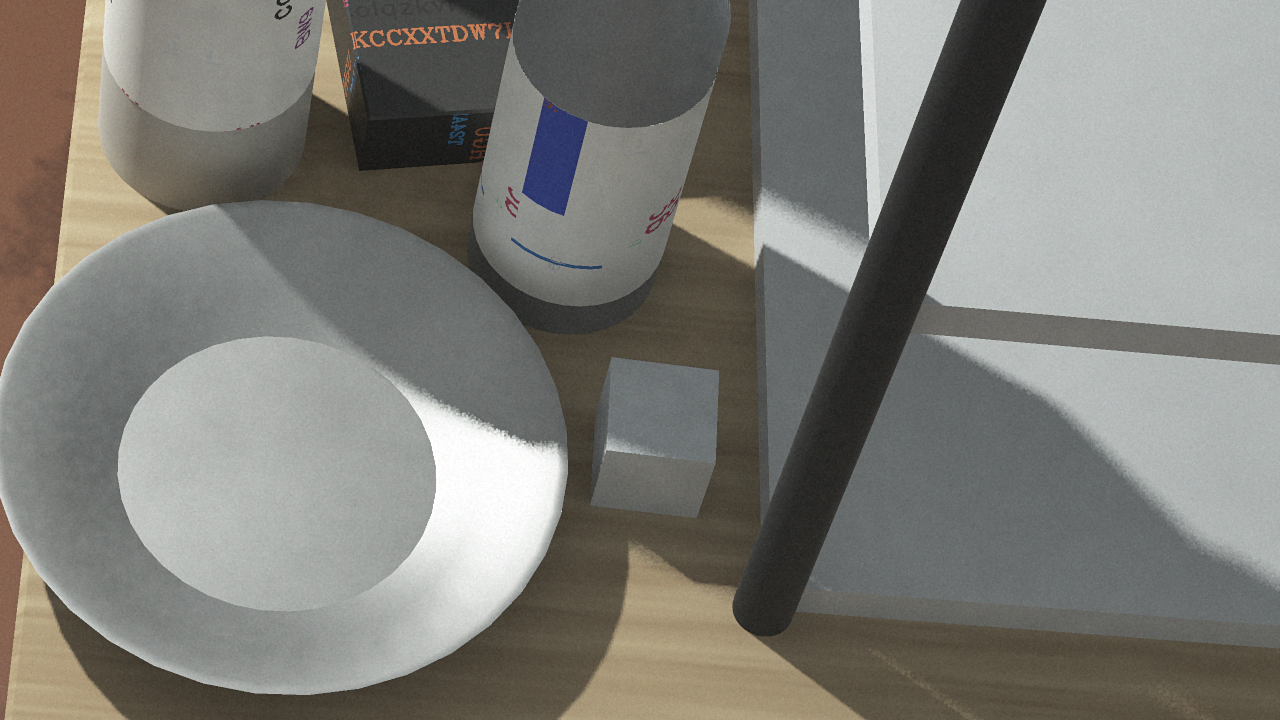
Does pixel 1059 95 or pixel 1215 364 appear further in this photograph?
pixel 1215 364

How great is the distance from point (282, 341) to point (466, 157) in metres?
0.085

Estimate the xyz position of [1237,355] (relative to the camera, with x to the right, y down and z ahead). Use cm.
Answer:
(14.7, -0.1, 90.8)

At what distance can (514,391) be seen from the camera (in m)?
1.020

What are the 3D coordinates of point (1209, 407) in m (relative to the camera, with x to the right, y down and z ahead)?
(0.164, 0.014, 1.060)

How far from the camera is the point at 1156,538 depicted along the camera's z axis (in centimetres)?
103.4

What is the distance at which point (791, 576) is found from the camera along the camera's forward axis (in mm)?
983

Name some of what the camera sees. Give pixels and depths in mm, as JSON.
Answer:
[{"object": "plate", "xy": [280, 447], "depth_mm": 1014}]

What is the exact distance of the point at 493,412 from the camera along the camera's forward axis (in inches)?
40.17

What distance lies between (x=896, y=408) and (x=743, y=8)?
15.4 centimetres

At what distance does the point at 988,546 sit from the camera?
3.357ft

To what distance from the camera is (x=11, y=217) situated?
1.788 m

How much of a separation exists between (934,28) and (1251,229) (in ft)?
0.310

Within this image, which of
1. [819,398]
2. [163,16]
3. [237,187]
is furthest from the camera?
[237,187]

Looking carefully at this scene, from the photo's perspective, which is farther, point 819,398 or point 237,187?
point 237,187

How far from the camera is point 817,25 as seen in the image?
111.2cm

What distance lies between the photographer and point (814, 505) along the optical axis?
952 mm

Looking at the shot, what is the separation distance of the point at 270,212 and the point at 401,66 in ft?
0.204
